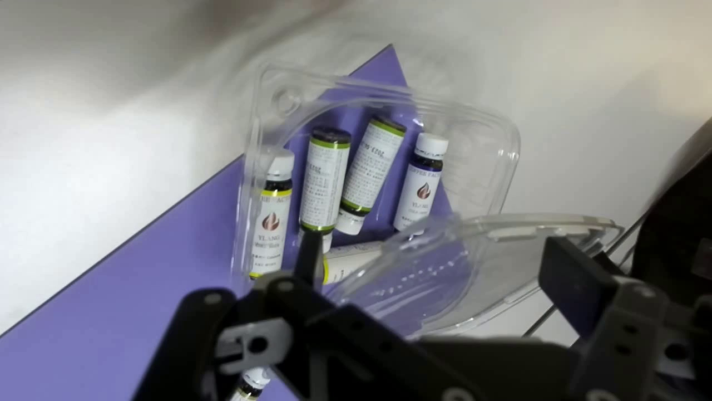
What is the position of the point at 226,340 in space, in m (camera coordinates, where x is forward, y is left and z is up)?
(0.101, 0.033, -0.034)

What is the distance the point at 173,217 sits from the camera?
22.7 cm

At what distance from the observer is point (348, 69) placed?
9.84 inches

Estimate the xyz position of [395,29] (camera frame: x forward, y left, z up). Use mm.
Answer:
(256, -24, 108)

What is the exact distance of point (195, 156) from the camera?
8.70 inches

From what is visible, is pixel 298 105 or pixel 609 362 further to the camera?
pixel 298 105

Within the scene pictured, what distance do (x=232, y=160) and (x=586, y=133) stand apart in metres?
0.376

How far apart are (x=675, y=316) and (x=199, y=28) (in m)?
0.218

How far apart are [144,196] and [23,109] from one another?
2.46 inches

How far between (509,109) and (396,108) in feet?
0.416

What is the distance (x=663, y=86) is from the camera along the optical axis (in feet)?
1.597

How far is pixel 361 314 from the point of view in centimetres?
9.5

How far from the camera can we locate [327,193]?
0.249 metres

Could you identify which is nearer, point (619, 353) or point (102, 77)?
point (619, 353)

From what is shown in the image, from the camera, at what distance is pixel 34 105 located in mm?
175

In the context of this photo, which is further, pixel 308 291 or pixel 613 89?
pixel 613 89

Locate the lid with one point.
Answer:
[470,273]

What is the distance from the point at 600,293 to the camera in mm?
124

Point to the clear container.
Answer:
(478, 162)
